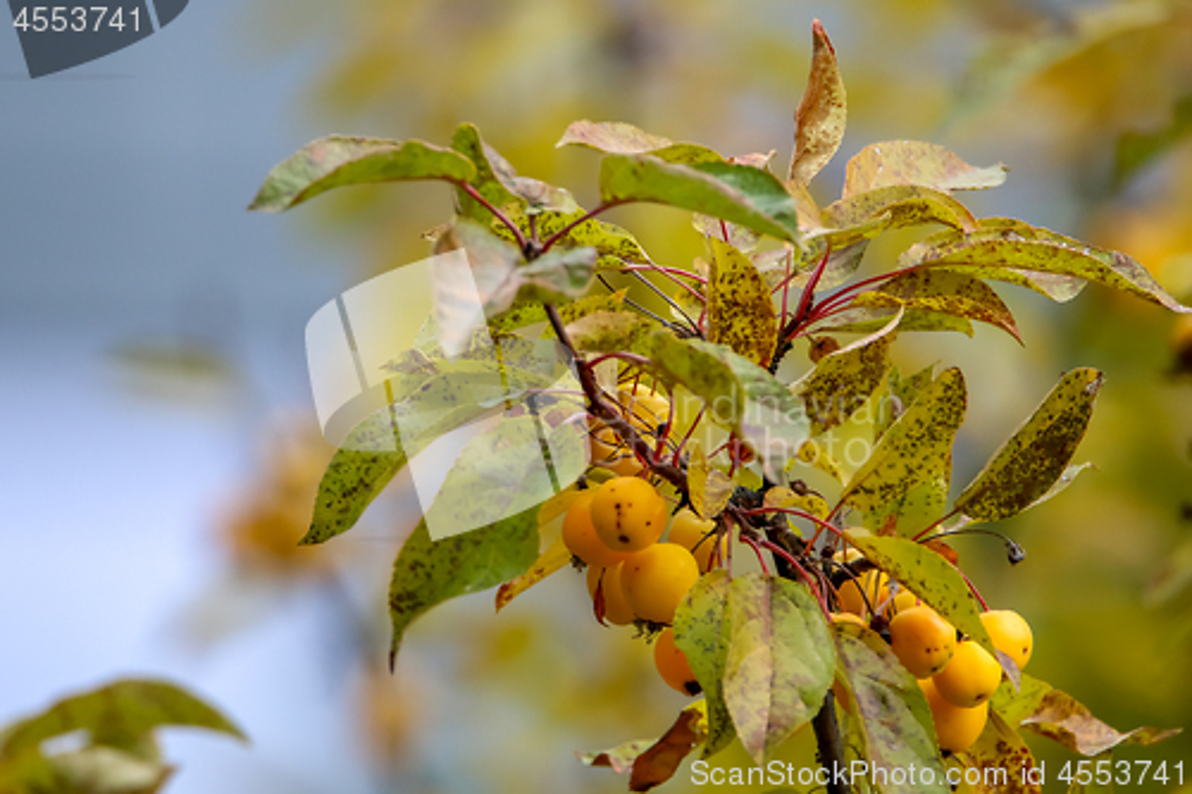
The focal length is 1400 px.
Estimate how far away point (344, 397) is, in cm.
41.7
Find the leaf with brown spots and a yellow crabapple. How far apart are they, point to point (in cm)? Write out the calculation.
Leaf with brown spots: at (775, 661), depth: about 35.6 cm
Yellow crabapple: at (628, 513), depth: about 37.5 cm
Difference across the image: about 5.2 cm
Depth difference = 37.5 - 35.6 = 1.9 cm
Straight-line distance = sqrt(difference across the image^2 + depth difference^2) = sqrt(5.2^2 + 1.9^2) = 5.5 cm
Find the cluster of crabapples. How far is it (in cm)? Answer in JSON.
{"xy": [640, 561], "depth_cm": 39.2}
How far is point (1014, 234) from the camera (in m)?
0.393
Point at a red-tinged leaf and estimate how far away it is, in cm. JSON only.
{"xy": [942, 296], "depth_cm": 40.4}
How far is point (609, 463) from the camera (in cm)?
40.5
